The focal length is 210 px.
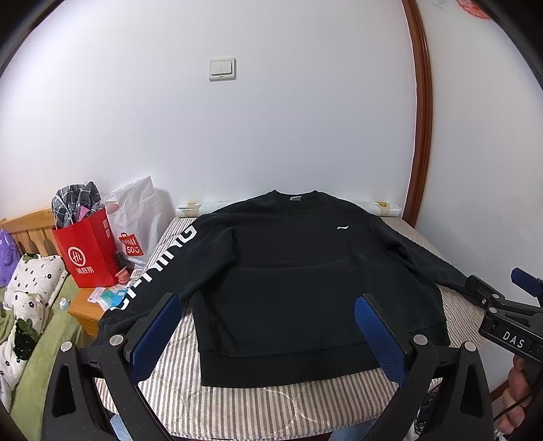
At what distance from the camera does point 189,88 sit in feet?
1.776

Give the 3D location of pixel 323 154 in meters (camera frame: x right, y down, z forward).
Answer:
(0.191, -0.289, 0.692)

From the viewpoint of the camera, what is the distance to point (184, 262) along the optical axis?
466 mm

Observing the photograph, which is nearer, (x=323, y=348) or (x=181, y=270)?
(x=323, y=348)

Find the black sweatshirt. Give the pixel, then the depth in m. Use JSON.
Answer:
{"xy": [288, 271], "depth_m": 0.443}

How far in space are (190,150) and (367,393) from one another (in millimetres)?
795

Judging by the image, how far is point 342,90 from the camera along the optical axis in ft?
1.905

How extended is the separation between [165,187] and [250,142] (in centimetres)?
35.5

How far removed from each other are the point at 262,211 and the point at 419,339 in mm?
642

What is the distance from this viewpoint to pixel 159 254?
52.5cm

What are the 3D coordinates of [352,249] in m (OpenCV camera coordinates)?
(0.225, 0.036, 0.538)

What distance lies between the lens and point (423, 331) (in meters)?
0.286

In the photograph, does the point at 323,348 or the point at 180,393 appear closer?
the point at 180,393

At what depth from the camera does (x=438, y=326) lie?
28.4 cm

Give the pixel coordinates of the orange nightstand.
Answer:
[85,312]

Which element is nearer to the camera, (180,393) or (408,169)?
(180,393)

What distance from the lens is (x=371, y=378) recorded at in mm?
240

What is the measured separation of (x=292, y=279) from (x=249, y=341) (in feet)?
0.542

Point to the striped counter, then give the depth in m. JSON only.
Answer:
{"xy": [176, 380], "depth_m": 0.237}

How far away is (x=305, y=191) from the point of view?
2.468 feet
